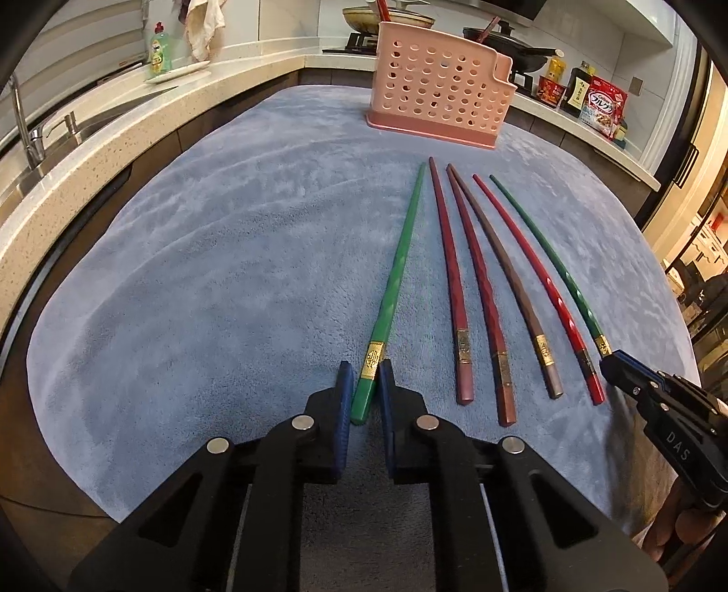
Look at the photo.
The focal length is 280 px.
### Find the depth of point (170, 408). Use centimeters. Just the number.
10.1

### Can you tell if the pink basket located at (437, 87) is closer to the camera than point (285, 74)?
yes

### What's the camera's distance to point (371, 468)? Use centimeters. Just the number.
10.1

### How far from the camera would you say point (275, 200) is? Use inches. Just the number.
7.5

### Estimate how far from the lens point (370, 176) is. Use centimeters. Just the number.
22.5

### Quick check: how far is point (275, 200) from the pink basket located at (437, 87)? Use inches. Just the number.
9.5

